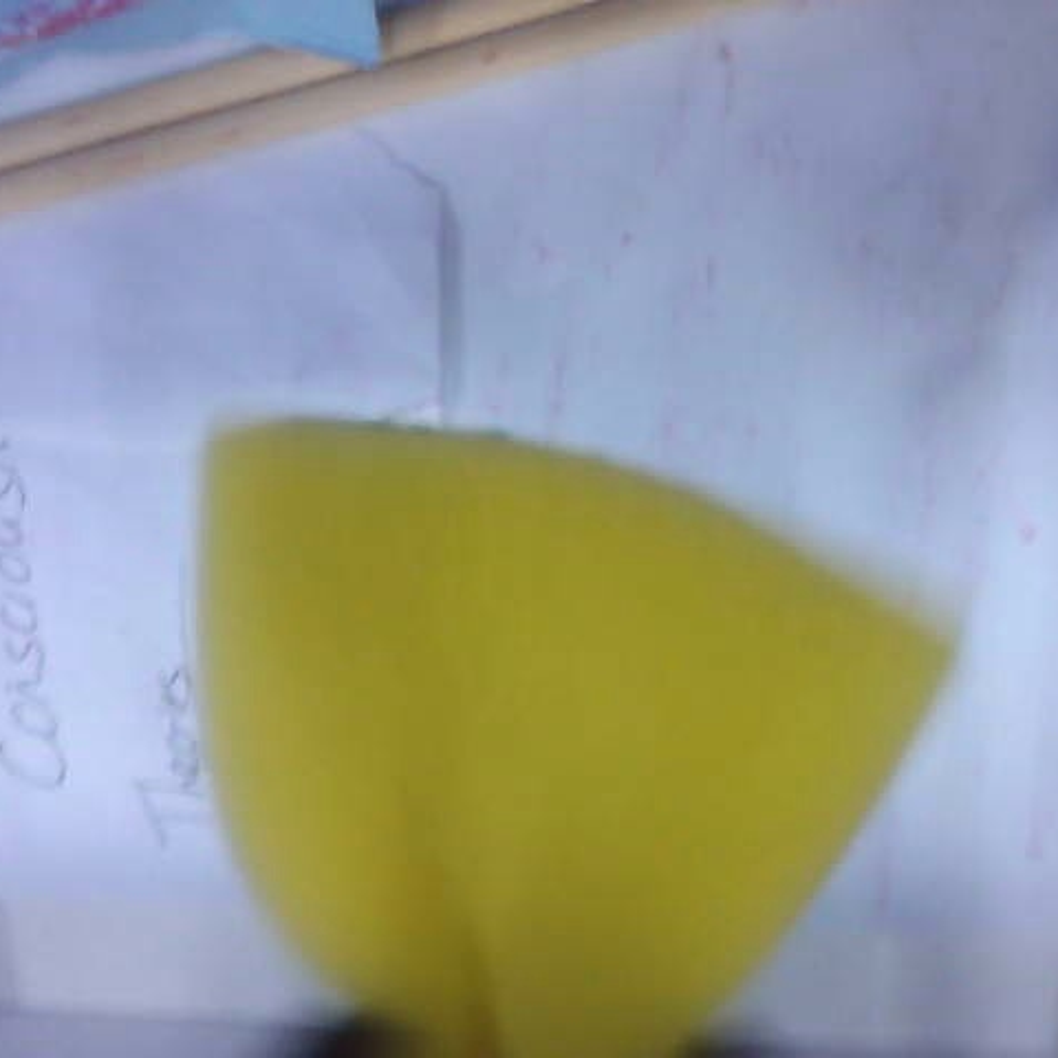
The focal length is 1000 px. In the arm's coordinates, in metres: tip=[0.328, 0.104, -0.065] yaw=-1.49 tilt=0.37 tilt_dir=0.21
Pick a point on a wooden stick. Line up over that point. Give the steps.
Wooden stick: at (411, 38)
Where the gripper would land: (609, 661)
Gap right in the image ≈ -0.028 m
Gap up in the image ≈ 0.096 m
Image right, in the arm's axes = (cos(yaw), sin(yaw)) = (cos(-1.49), sin(-1.49)) = (0.081, -0.997)
Image up, in the arm's axes = (-sin(yaw), cos(yaw)) = (0.997, 0.081)
Move = gap right * image right + gap up * image up = -0.028 * (0.081, -0.997) + 0.096 * (0.997, 0.081) = (0.093, 0.036) m
Target = tip + move = (0.328, 0.104) + (0.093, 0.036) = (0.421, 0.140) m
Length of the move = sqrt(0.093^2 + 0.036^2) = 0.100 m
Lined up before moving (within 0.02 m)? 0.100 >= 0.02, so no
